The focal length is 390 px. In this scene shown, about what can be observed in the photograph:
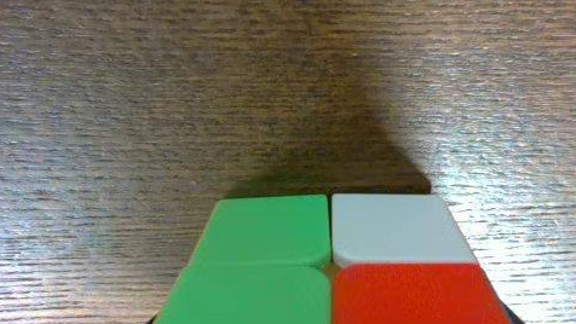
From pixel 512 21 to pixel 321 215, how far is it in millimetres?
54

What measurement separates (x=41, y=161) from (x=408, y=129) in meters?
0.078

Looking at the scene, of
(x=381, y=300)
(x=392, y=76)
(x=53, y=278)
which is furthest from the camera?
(x=53, y=278)

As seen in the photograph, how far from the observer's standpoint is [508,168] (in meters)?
0.084

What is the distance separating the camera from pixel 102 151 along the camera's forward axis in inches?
3.39

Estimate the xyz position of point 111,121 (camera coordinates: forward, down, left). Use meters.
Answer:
(0.083, -0.008, 0.036)

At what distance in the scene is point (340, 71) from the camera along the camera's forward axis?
7.7cm

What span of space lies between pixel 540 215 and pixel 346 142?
2.01 inches

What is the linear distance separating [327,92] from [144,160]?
0.042m

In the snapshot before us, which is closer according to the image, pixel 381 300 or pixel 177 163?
pixel 381 300

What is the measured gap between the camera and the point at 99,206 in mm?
92

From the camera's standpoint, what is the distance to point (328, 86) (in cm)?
7.9

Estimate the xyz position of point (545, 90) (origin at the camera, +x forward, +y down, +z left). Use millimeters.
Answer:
(77, -15, -54)

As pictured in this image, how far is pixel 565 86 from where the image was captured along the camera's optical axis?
3.02 inches

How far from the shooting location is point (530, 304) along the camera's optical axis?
0.328 ft

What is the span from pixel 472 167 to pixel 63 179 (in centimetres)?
9.0

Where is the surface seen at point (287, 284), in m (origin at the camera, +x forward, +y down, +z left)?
(0.061, 0.019, 0.000)

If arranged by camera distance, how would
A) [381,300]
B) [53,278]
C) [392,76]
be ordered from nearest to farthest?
[381,300] → [392,76] → [53,278]

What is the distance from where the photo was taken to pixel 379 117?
0.081 metres

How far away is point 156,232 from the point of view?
0.308ft

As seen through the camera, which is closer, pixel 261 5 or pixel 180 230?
pixel 261 5

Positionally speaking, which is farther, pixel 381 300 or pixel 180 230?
pixel 180 230
